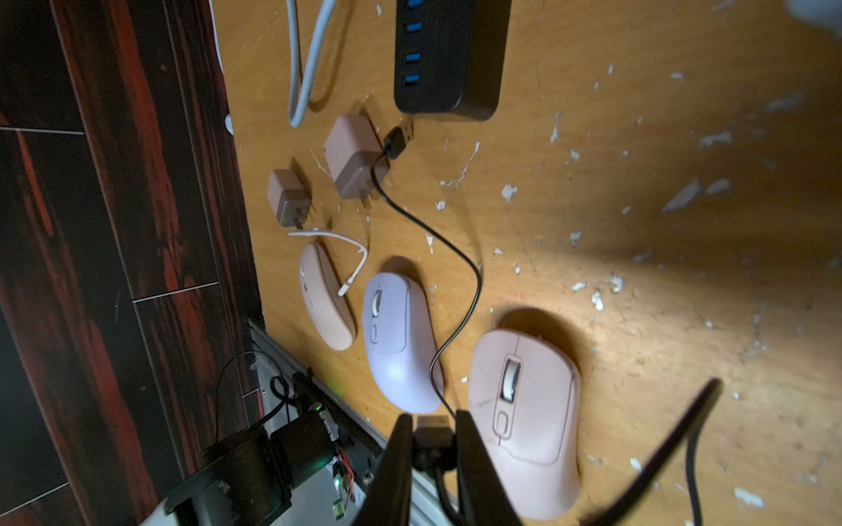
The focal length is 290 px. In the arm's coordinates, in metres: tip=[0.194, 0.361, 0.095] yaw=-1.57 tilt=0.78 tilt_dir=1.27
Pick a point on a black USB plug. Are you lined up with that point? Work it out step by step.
Black USB plug: pixel (430, 437)
Going straight down, the gripper lands at: (538, 343)
Offset right in the image ≈ 0.002 m
Offset up in the image ≈ 0.004 m
Image right, in the arm's axes = (cos(yaw), sin(yaw)) = (cos(-1.57), sin(-1.57)) = (0.001, -1.000)
Image up, in the arm's axes = (-sin(yaw), cos(yaw)) = (1.000, 0.001)
Move = offset right × image right + offset up × image up = 0.002 × (0.001, -1.000) + 0.004 × (1.000, 0.001) = (0.004, -0.002) m
Target = tip + move = (0.194, 0.361) + (0.004, -0.002) = (0.198, 0.359) m
Distance to move = √(0.004² + (-0.002)²) = 0.004 m
Lined up (within 0.02 m)? 0.004 < 0.02, so yes
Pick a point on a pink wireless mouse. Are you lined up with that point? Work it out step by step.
Pink wireless mouse: pixel (525, 424)
Going straight down, the gripper lands at: (538, 343)
Offset right in the image ≈ 0.003 m
Offset up in the image ≈ -0.035 m
Image right, in the arm's axes = (cos(yaw), sin(yaw)) = (cos(-1.57), sin(-1.57)) = (0.001, -1.000)
Image up, in the arm's axes = (-sin(yaw), cos(yaw)) = (1.000, 0.001)
Move = offset right × image right + offset up × image up = 0.003 × (0.001, -1.000) + (-0.035) × (1.000, 0.001) = (-0.035, -0.003) m
Target = tip + move = (0.194, 0.361) + (-0.035, -0.003) = (0.159, 0.358) m
Distance to move = √((-0.035)² + (-0.003)²) = 0.035 m
Lined up (within 0.02 m)? 0.035 ≥ 0.02, so no
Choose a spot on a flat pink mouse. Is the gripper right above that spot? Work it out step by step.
Flat pink mouse: pixel (325, 301)
Going straight down, the gripper lands at: (538, 343)
Offset right in the image ≈ -0.208 m
Offset up in the image ≈ -0.036 m, ignoring height (the point only appears above the landing spot because of the viewpoint)
Image right, in the arm's axes = (cos(yaw), sin(yaw)) = (cos(-1.57), sin(-1.57)) = (0.001, -1.000)
Image up, in the arm's axes = (-sin(yaw), cos(yaw)) = (1.000, 0.001)
Move = offset right × image right + offset up × image up = -0.208 × (0.001, -1.000) + (-0.036) × (1.000, 0.001) = (-0.036, 0.208) m
Target = tip + move = (0.194, 0.361) + (-0.036, 0.208) = (0.158, 0.569) m
Distance to move = √((-0.036)² + 0.208²) = 0.211 m
Lined up (within 0.02 m)? 0.211 ≥ 0.02, so no
